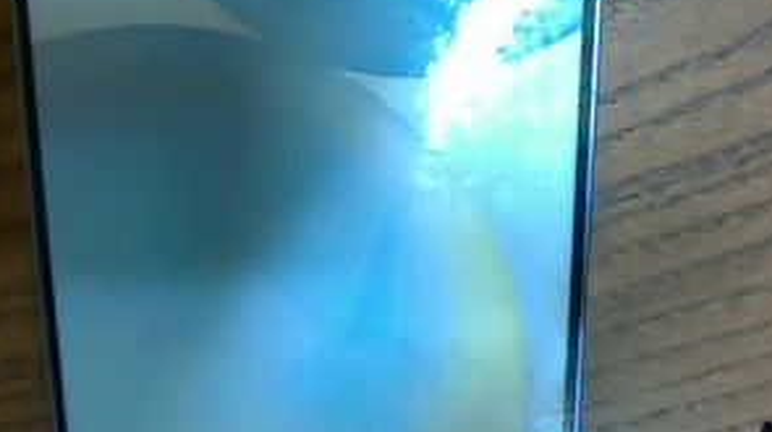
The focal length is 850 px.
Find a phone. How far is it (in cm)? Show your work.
Position in the image: (307, 58)
Edge pixels: (40, 272), (584, 272)
Size in pixels = 584 − 40 = 544 px
Actual size ≈ 7.4 cm
Depth = focal length × actual size ÷ size in pixels = 850 × 7.4 ÷ 544 = 11.6 cm
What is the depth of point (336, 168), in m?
0.111
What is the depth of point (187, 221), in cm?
11.2
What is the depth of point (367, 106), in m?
0.109
